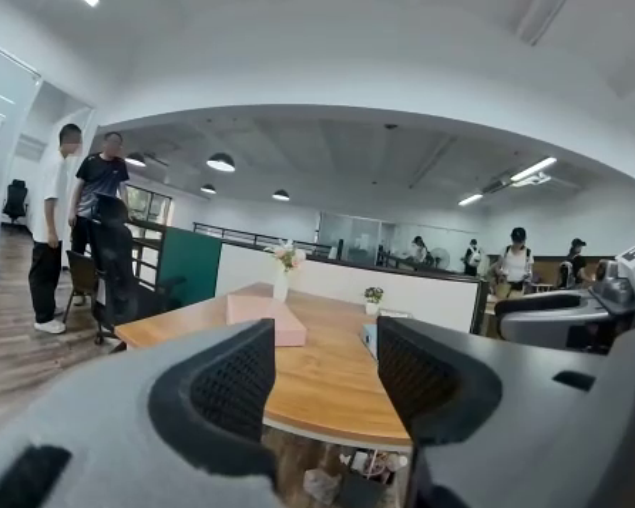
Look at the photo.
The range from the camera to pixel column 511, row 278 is 1.97 m.
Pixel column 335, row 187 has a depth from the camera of 6.48 m.
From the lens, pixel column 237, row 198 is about 6.88 m away.
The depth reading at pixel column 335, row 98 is 1.37 m.
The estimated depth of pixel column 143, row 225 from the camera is 1.78 m.
